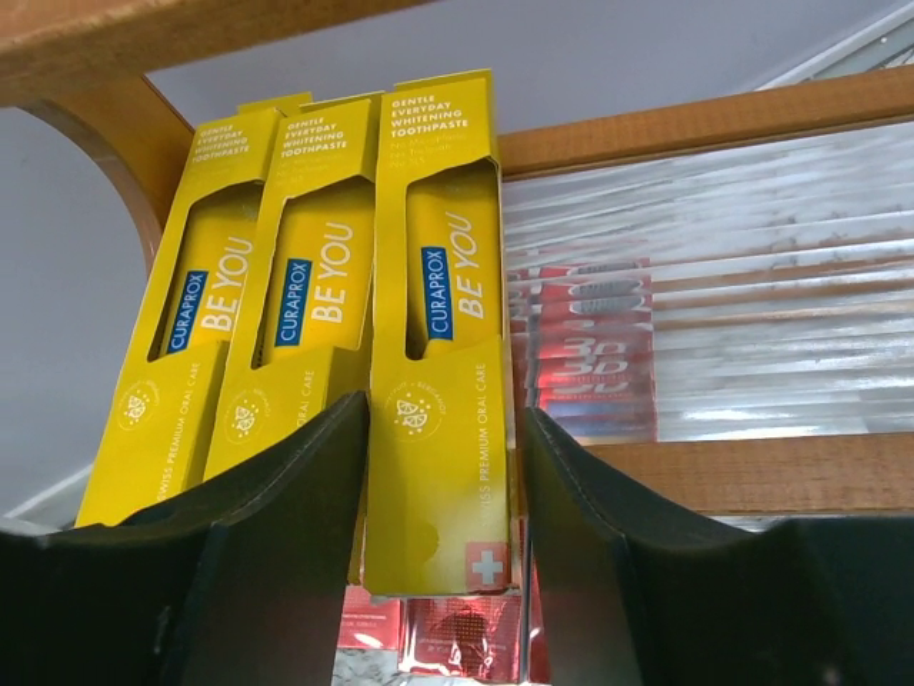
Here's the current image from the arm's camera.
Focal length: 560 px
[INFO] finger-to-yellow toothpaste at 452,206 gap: 2.7 inches.
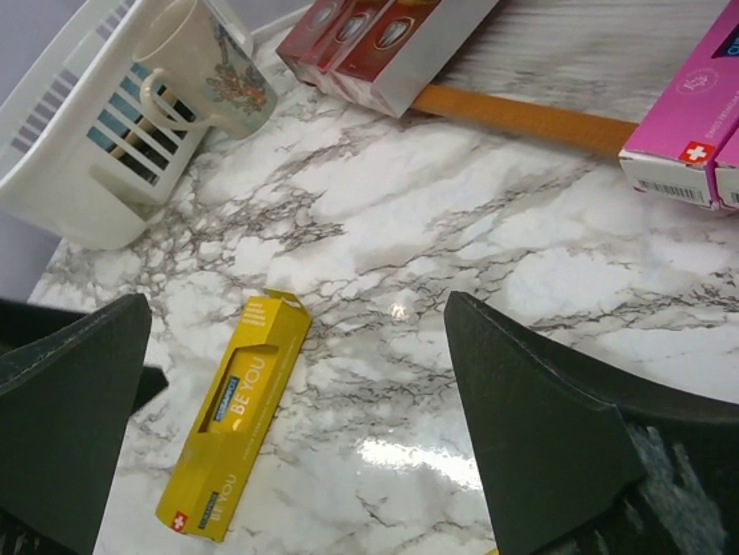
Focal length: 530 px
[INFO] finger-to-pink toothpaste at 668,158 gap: 7.4 inches.
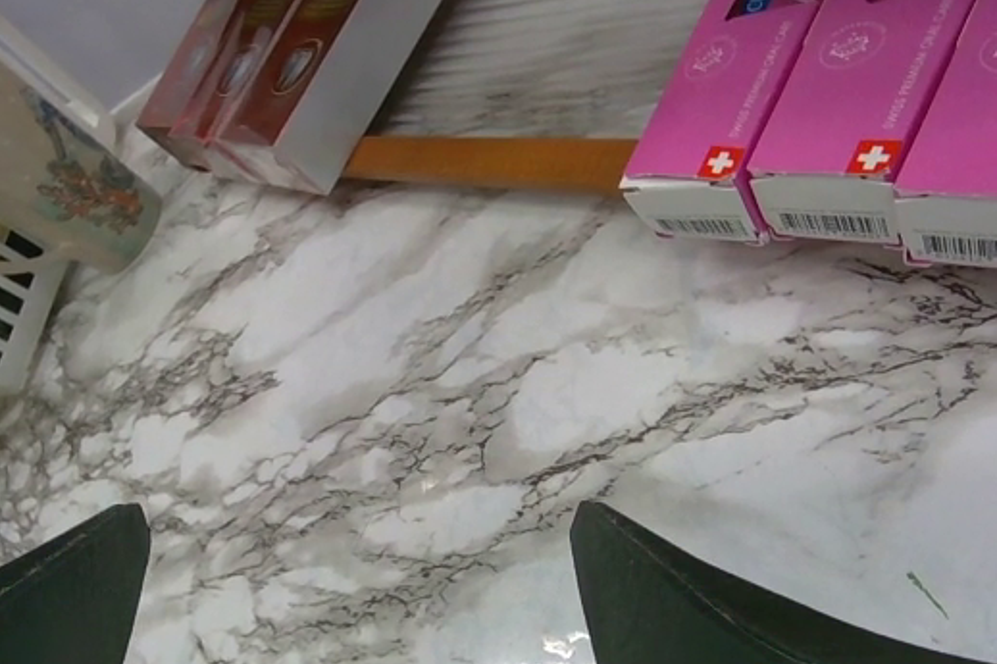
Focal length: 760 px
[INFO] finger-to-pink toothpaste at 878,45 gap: 7.4 inches.
